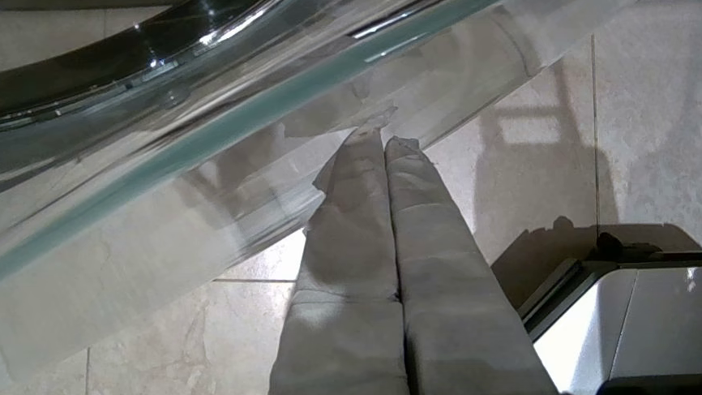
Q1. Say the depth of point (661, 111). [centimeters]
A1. 73 centimeters

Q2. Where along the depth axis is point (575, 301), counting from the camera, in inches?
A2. 18 inches

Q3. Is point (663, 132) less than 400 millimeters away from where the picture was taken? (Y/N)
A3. N

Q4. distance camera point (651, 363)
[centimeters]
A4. 46 centimeters

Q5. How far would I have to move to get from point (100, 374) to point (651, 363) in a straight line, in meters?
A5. 0.65 meters

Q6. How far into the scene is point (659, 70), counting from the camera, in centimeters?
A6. 73 centimeters

